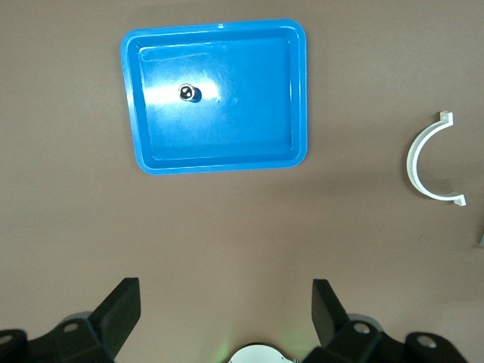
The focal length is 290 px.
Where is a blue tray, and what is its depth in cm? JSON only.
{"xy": [215, 91], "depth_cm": 56.4}
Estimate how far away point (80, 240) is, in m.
0.64
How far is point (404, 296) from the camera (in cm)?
67.7
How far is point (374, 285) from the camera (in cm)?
66.9
